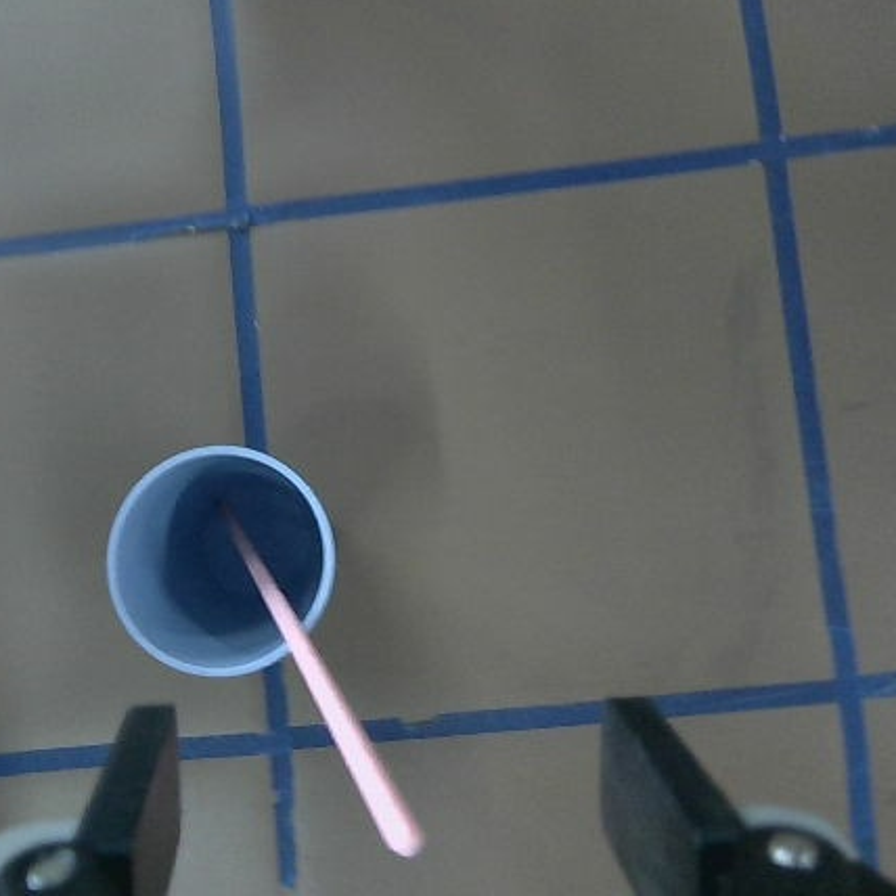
How far is it from the fingertips to the cup in millimetres? Roughly is fine. That's about 251 millimetres.
